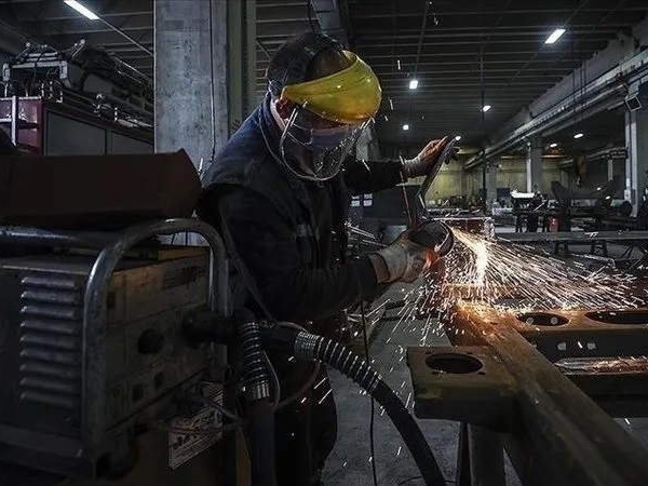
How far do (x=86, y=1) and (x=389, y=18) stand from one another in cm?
436

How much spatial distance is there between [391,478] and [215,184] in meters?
1.74

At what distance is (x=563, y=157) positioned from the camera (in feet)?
82.8

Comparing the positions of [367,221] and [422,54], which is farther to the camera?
[422,54]

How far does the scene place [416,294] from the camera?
6.29m

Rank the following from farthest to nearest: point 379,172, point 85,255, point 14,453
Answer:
point 379,172, point 85,255, point 14,453

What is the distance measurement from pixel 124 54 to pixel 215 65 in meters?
6.74

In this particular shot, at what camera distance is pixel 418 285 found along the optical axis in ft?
23.3

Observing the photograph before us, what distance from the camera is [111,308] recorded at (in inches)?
34.9

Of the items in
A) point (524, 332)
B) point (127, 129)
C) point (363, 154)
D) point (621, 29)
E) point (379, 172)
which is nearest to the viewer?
point (524, 332)

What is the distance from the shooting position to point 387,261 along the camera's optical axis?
1575 millimetres

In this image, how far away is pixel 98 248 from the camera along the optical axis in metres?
0.99

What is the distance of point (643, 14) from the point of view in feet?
23.7

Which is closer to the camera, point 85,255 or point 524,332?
point 85,255

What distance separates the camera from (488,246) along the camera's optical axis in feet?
8.73

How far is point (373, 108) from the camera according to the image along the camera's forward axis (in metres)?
1.52

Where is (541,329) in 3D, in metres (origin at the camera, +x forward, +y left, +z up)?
(1.39, -0.68, -0.27)

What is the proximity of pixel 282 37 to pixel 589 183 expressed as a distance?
24.8 meters

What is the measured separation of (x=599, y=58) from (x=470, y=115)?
616 centimetres

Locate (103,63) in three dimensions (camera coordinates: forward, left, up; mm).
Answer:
(5988, 2700, 2220)

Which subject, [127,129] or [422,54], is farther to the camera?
[422,54]

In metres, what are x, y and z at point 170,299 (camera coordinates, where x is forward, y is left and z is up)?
(1.05, 0.33, -0.12)

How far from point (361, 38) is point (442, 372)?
7.98m
